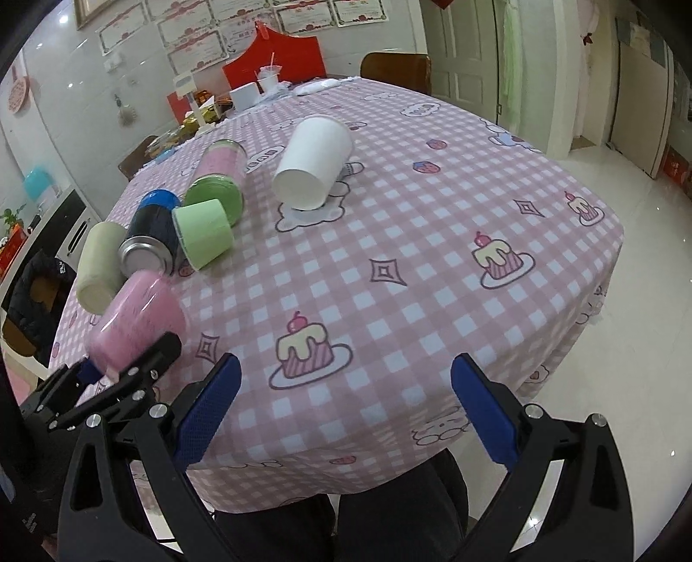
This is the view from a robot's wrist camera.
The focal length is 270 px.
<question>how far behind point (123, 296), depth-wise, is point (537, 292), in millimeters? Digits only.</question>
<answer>22</answer>
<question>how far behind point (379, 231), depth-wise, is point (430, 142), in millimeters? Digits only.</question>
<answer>87</answer>
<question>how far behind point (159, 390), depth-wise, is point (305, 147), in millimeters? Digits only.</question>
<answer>62</answer>
